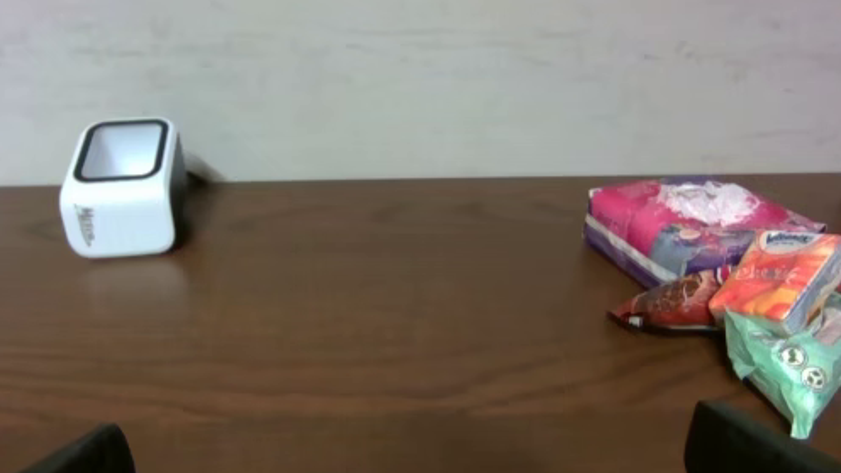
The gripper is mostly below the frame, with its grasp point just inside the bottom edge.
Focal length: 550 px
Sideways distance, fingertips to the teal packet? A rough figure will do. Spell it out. twenty-three centimetres to the right
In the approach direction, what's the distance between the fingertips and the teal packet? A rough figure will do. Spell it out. eighteen centimetres
